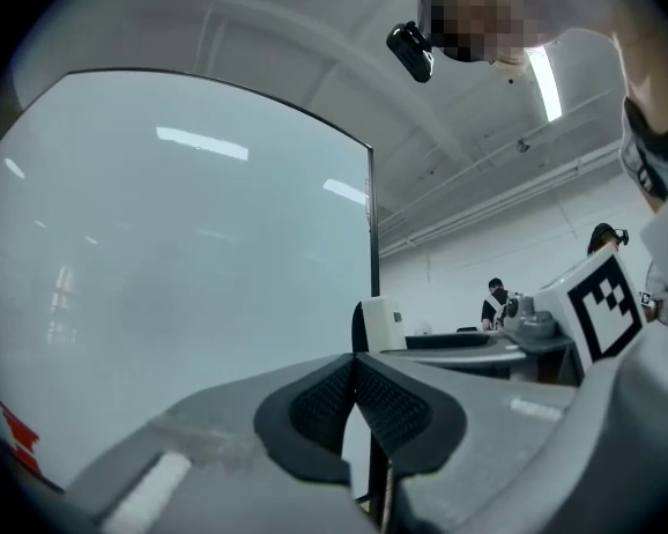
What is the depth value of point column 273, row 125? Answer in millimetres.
331
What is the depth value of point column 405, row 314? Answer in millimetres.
3373
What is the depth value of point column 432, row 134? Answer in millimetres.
1965
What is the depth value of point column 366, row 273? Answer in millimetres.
360
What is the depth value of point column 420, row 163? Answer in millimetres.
2483
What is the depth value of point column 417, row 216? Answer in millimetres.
3265
